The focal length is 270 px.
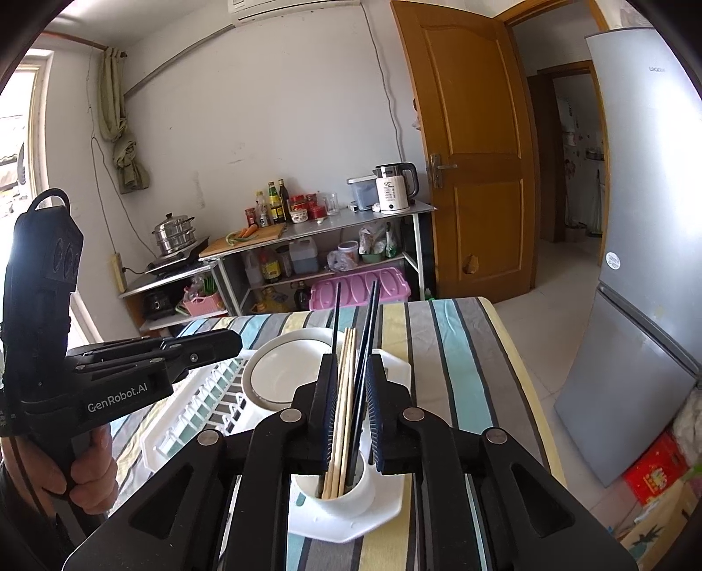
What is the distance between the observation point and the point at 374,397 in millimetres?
90

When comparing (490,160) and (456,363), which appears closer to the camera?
(456,363)

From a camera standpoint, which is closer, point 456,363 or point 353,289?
point 456,363

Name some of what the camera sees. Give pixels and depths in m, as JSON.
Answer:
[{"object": "kettle", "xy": [395, 188], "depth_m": 1.186}, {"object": "wooden door", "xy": [474, 175], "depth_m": 1.267}, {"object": "white utensil cup", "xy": [334, 501], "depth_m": 0.178}]

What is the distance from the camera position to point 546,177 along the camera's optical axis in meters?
2.083

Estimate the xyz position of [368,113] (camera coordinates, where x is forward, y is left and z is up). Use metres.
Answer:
(1.389, -0.121, 1.111)

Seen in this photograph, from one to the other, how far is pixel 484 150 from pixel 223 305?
5.456 ft

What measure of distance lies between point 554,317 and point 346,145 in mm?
1718

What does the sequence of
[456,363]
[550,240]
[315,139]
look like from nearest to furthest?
[456,363] < [315,139] < [550,240]

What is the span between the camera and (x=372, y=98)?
4.409 feet

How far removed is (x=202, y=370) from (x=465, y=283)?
59.82 inches

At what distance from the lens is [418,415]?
0.249ft

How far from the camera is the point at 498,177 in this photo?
1.282 m

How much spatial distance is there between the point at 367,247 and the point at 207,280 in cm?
93.8

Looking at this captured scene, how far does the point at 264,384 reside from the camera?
1.081 feet

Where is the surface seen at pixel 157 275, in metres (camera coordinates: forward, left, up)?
(1.255, 1.082, 0.111)

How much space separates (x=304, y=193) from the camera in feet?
5.131

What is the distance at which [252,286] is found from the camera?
1601mm
